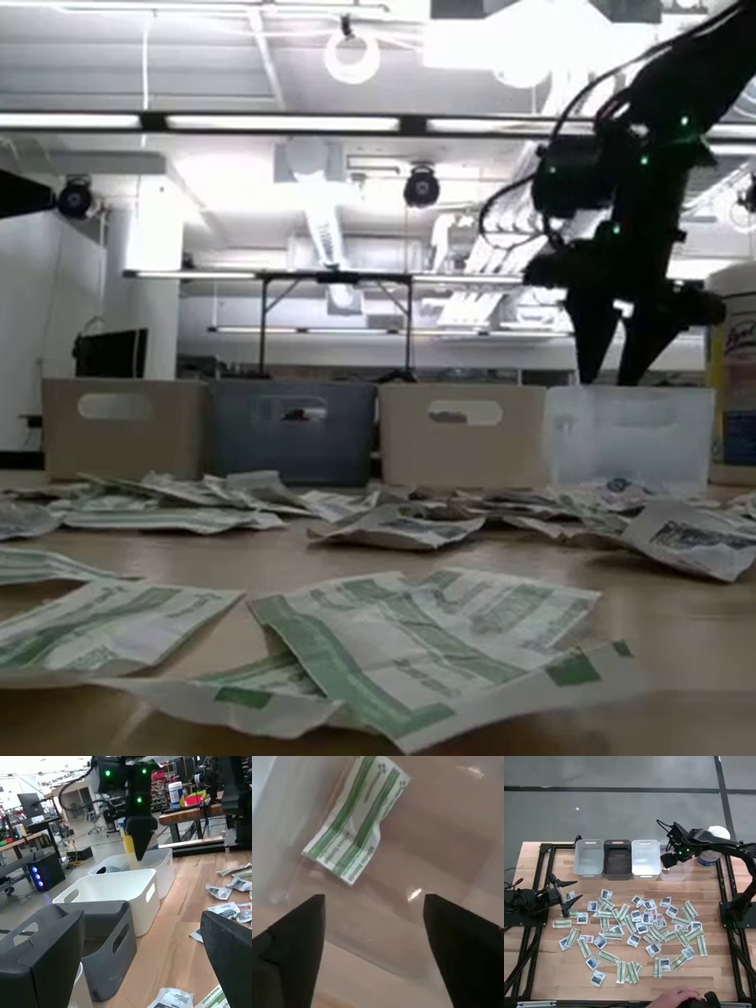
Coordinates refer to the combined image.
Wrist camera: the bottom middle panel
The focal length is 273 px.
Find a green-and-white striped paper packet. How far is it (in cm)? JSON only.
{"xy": [356, 816], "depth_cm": 18.9}
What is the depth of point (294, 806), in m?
0.192
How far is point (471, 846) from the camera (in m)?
0.189
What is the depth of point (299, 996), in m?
0.072
